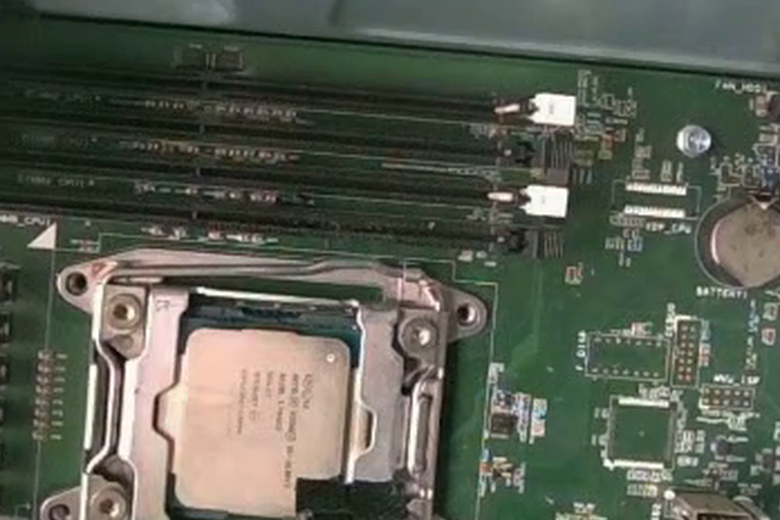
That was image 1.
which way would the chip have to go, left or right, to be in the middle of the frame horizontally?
Right.
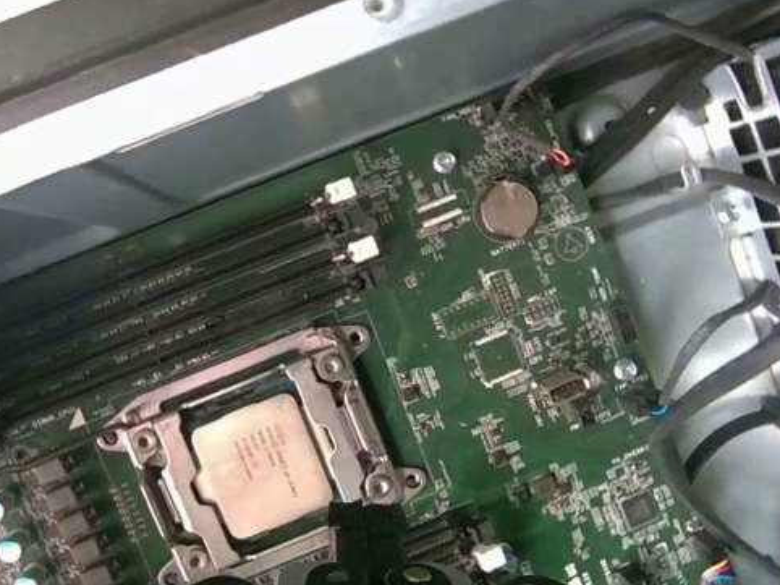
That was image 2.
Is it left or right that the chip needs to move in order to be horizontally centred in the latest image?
Right.
